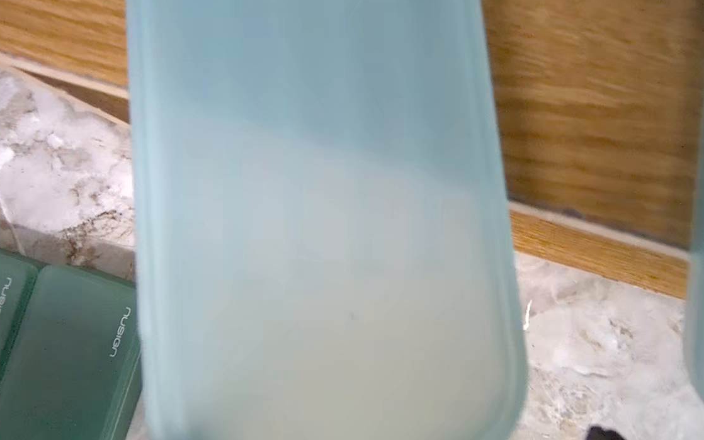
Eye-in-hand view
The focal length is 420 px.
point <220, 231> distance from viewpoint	0.084 m
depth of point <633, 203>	0.094 m
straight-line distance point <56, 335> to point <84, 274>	0.035 m
